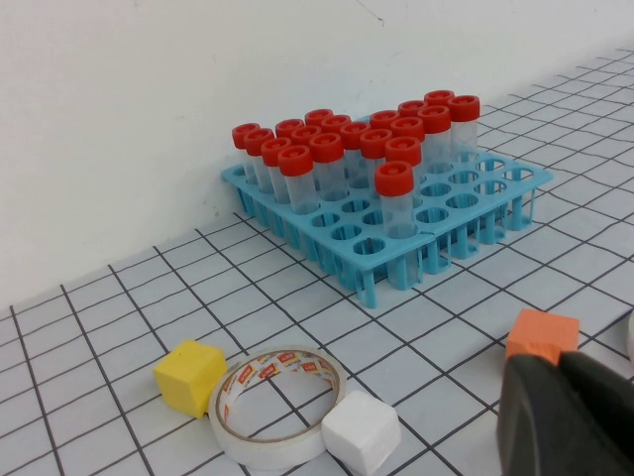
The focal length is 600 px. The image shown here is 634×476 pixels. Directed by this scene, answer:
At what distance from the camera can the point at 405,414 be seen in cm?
38.1

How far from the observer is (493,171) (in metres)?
0.549

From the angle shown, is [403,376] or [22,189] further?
[22,189]

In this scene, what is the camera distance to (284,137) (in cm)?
56.0

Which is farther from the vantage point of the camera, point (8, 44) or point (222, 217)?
point (222, 217)

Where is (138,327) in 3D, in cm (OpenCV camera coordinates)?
(-15.5, 7.2, 51.7)

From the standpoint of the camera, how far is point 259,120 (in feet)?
2.180

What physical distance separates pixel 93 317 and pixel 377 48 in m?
0.442

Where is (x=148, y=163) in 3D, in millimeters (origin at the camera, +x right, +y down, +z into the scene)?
(-173, -81, 609)

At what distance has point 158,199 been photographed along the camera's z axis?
63.0cm

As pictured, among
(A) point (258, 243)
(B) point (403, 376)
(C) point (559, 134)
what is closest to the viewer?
(B) point (403, 376)

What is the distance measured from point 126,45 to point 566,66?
0.682 metres

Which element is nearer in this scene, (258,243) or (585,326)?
(585,326)

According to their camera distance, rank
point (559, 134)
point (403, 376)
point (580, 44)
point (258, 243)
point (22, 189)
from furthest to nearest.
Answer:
point (580, 44), point (559, 134), point (258, 243), point (22, 189), point (403, 376)

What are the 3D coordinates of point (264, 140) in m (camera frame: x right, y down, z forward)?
(-0.051, -0.096, 0.561)

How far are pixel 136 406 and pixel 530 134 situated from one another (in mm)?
565

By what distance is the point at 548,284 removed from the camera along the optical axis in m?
0.480

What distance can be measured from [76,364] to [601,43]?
91.0cm

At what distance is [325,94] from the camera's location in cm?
70.2

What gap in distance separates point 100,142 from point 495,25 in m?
0.545

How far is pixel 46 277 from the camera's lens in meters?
0.592

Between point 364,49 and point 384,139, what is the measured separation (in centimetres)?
25.1

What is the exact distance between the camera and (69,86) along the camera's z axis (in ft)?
1.780
